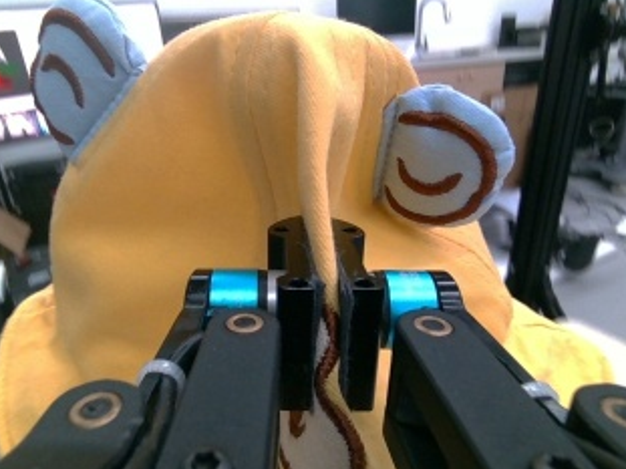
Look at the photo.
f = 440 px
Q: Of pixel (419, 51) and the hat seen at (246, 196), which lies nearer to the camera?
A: the hat seen at (246, 196)
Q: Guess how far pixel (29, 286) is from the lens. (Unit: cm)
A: roughly 133.4 cm
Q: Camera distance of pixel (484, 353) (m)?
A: roughly 0.067 m
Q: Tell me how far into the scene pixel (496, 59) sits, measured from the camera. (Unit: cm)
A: roughly 309.7 cm
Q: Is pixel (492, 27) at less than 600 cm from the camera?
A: yes
